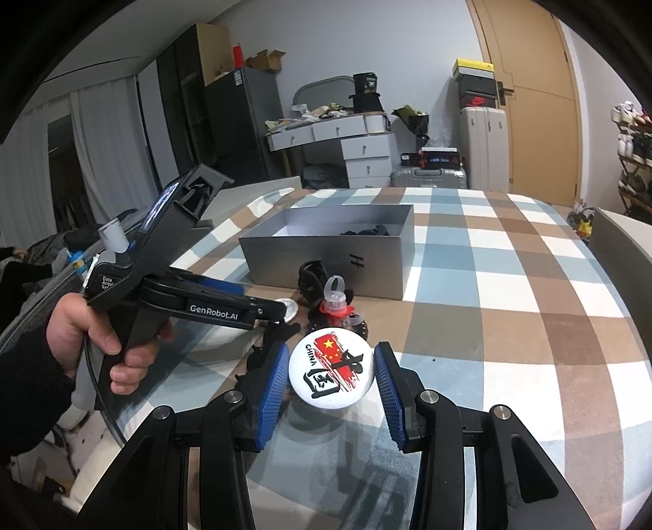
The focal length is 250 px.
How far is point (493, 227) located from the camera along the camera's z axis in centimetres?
33.1

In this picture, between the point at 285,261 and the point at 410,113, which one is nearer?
the point at 285,261

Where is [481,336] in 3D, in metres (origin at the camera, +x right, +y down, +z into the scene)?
(0.120, 0.042, 0.174)

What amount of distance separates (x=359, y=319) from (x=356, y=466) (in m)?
0.12

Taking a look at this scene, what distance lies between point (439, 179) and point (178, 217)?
57.43 inches

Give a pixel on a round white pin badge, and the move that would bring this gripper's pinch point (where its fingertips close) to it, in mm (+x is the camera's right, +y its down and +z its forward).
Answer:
[330,366], offset (-2, 2, -15)

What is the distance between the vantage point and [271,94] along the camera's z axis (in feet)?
5.84

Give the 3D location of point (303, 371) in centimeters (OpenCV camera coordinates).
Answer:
(-1.4, 4.2, 11.4)

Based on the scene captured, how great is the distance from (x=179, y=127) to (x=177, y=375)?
9.672 ft

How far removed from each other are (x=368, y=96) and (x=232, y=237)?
1.55m

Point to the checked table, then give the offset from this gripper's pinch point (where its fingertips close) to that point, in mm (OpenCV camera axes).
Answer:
[509,294], offset (175, -26, 75)

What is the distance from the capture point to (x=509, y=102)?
122.8cm

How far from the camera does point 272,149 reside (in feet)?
6.00

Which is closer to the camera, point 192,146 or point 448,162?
point 448,162

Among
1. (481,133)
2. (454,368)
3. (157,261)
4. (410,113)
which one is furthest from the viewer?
(410,113)

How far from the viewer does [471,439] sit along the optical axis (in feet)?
0.20

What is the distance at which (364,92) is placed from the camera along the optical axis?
4.436 feet

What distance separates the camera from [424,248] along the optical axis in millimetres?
309

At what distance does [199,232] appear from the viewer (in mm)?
526
